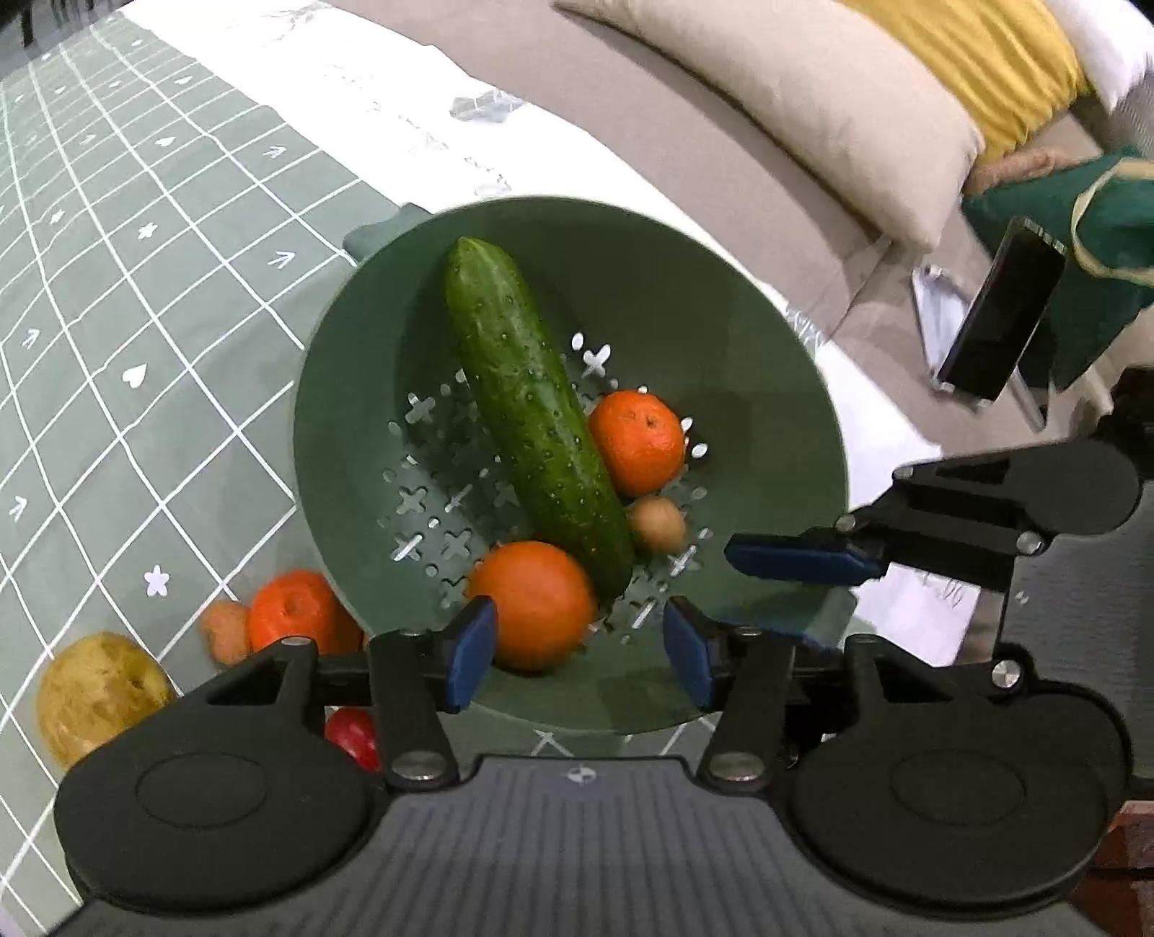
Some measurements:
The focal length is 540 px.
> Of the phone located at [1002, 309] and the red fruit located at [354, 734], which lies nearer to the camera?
red fruit
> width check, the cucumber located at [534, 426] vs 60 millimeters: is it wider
no
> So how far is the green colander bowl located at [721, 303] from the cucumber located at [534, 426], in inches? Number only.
3.9
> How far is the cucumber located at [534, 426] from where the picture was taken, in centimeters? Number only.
19.2
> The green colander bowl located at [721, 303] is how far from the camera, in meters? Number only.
0.218
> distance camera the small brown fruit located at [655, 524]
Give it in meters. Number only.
0.223
